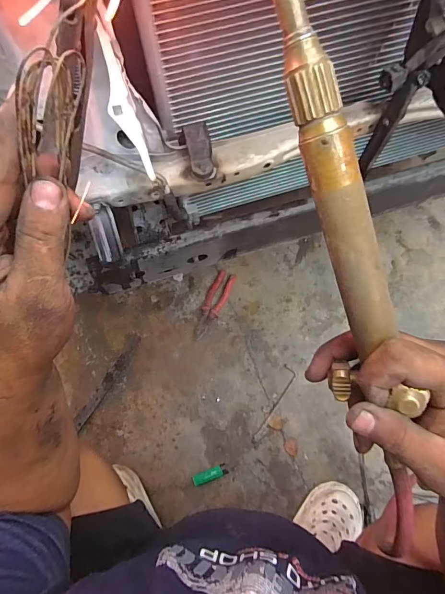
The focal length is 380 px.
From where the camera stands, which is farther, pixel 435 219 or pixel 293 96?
pixel 435 219

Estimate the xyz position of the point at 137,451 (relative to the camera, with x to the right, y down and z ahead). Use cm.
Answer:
(-19.4, 35.4, 86.1)

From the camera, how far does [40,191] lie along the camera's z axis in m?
0.204

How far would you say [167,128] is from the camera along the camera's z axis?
52.3 cm

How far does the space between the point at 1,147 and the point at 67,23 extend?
8.3 cm

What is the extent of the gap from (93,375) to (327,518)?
610 millimetres

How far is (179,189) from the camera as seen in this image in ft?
1.727

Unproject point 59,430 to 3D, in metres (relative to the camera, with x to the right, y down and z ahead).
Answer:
(-0.142, 0.117, 0.328)

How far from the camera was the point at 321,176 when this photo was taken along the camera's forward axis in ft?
0.687

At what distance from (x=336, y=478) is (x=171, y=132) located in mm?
788

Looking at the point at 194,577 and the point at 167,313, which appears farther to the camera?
the point at 167,313

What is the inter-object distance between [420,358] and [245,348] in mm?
727

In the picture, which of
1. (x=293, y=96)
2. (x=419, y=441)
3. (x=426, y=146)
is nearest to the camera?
(x=293, y=96)

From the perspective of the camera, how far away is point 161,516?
816 millimetres

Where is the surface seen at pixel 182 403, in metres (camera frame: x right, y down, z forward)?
(-0.095, 0.256, 0.902)

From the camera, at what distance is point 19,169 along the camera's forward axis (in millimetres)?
195

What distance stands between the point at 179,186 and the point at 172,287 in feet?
1.600

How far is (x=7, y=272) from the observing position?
206 mm

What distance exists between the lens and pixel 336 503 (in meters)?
0.786

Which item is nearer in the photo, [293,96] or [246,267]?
[293,96]

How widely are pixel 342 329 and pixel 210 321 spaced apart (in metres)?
0.329

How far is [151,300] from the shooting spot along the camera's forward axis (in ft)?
3.220

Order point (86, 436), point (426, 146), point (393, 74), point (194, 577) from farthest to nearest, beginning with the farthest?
point (86, 436) > point (426, 146) > point (393, 74) > point (194, 577)
